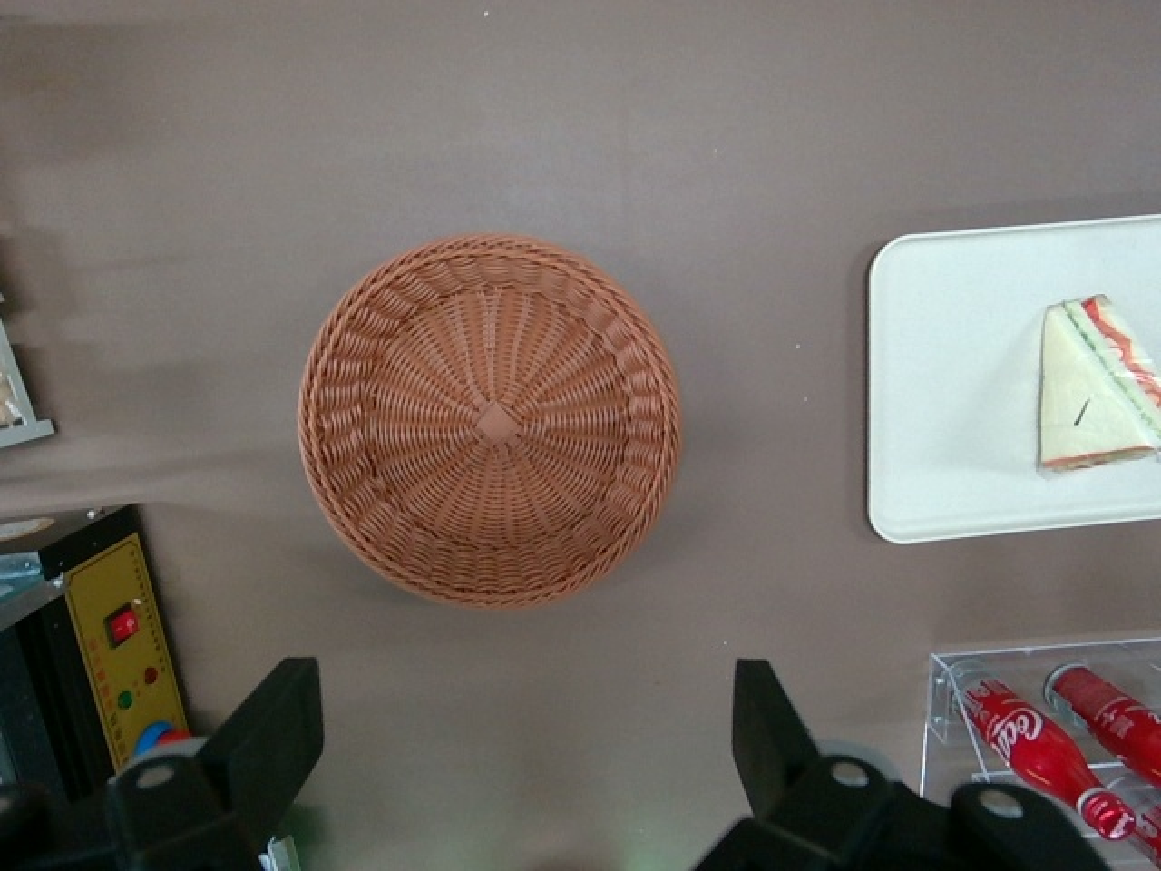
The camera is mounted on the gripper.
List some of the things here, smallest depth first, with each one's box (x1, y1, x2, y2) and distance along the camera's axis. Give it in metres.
1. black and yellow machine: [0, 506, 187, 802], 0.514 m
2. sandwich wedge: [1039, 296, 1161, 470], 0.549 m
3. red soda bottle: [951, 661, 1136, 840], 0.550 m
4. round wicker basket: [299, 236, 680, 608], 0.584 m
5. white rectangular tray: [869, 216, 1161, 543], 0.592 m
6. red soda bottle: [1045, 664, 1161, 786], 0.601 m
7. clear plastic bin: [920, 639, 1161, 869], 0.680 m

